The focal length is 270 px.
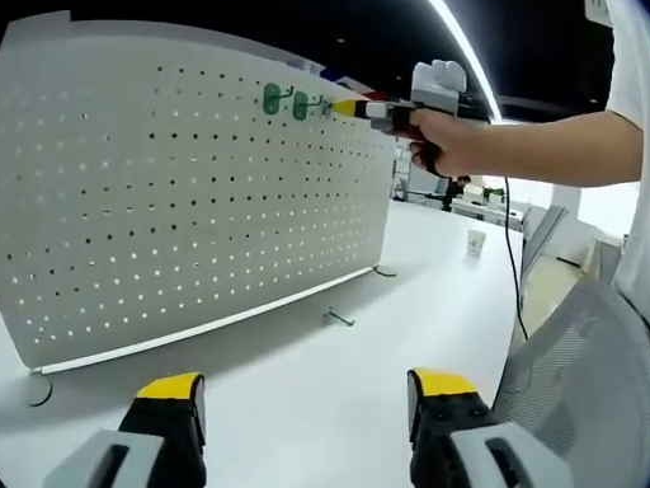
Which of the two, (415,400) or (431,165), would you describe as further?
(431,165)

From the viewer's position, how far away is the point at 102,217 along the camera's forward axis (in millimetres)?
203

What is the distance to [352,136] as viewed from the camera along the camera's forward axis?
0.458 metres

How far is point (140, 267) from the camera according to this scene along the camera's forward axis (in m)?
0.249

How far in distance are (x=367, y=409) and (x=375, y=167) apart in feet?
1.467

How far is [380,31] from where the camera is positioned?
2.468m

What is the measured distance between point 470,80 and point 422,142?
465.1 cm

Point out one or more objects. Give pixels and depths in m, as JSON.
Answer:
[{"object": "white worktop", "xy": [312, 422], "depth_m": 0.222}]

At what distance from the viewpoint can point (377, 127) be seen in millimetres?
360

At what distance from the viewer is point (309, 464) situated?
17.3cm

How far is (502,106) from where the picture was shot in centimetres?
391.9

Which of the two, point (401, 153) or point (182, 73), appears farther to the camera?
point (401, 153)

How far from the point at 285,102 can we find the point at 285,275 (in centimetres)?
26.5

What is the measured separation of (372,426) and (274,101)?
0.404m

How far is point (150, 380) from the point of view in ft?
0.742

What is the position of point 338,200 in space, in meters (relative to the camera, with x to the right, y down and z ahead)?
(0.024, -0.078, 0.476)

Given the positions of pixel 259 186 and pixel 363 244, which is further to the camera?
pixel 363 244

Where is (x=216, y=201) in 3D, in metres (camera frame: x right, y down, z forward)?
(-0.131, -0.052, 0.304)
